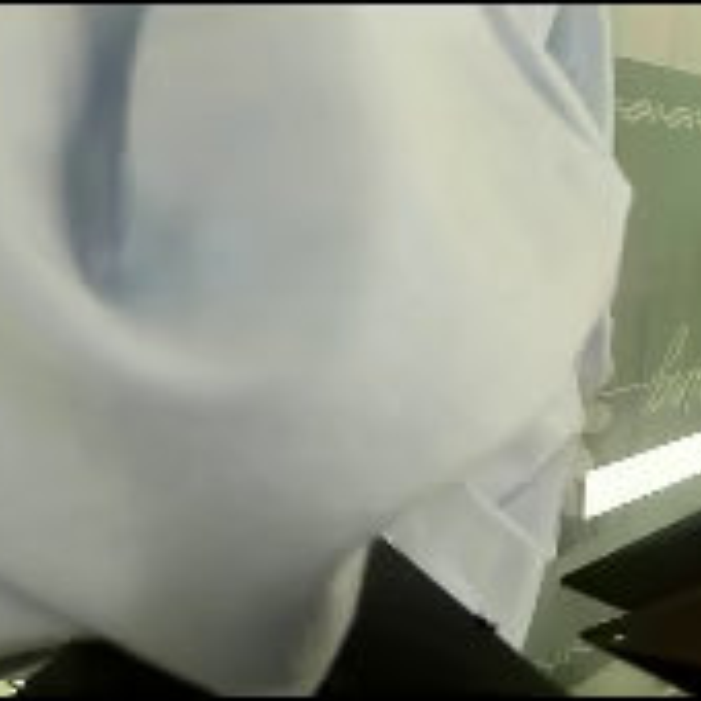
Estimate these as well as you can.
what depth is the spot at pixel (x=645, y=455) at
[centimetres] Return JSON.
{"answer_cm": 45.8}
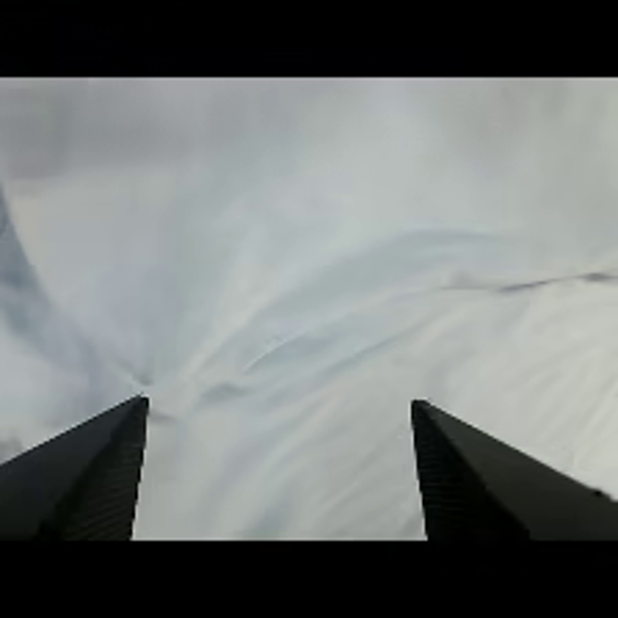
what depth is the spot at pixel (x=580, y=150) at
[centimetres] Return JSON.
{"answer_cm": 27.6}
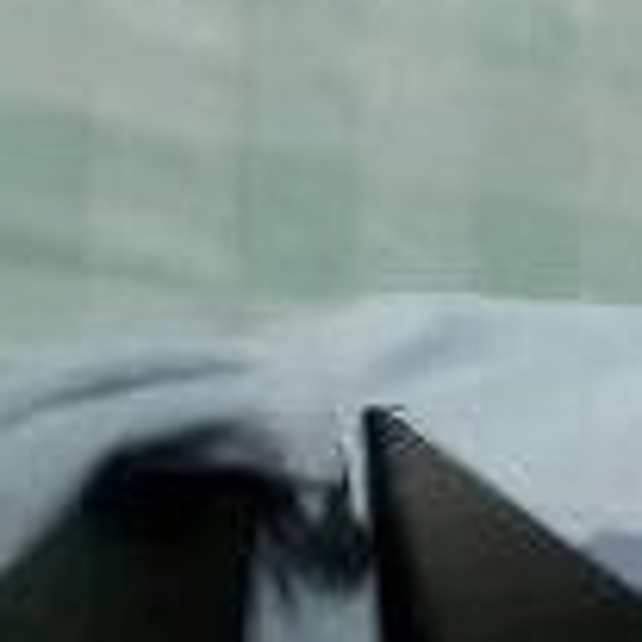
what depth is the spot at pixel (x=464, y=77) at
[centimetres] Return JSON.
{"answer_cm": 44.1}
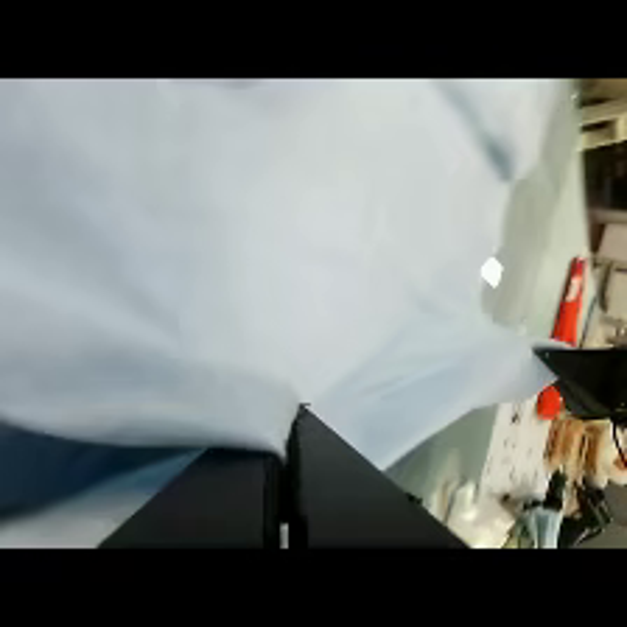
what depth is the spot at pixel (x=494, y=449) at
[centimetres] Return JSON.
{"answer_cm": 96.9}
